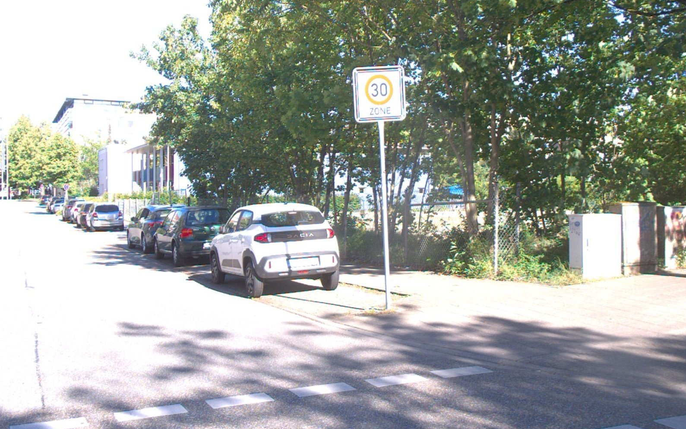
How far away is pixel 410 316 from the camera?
8.80 metres

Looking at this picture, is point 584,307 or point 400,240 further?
point 400,240

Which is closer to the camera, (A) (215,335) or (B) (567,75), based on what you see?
(A) (215,335)

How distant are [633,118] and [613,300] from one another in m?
4.67

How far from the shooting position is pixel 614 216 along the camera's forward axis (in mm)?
11355

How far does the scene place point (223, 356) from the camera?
281 inches

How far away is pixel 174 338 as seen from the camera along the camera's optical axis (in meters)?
7.93

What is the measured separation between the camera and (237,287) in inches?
514

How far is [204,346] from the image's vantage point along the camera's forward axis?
7.52 metres

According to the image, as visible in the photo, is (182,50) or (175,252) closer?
(175,252)

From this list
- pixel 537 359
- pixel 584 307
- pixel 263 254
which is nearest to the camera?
pixel 537 359

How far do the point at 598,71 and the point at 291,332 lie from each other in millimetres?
6829

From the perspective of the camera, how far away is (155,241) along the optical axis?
21.3m

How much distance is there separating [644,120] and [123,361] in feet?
32.7

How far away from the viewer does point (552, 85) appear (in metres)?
13.6

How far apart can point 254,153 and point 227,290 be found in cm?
1079

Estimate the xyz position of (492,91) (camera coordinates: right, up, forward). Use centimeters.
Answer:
(249, 195, 1166)

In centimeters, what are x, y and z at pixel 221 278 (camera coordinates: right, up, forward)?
(-240, -120, 1369)

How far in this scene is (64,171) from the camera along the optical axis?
65.1m

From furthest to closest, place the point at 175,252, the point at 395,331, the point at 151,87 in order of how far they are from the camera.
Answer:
1. the point at 151,87
2. the point at 175,252
3. the point at 395,331

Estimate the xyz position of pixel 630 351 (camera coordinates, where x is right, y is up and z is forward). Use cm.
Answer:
(281, -128, 694)

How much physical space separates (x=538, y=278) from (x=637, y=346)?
437 centimetres

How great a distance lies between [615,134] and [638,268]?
4482mm
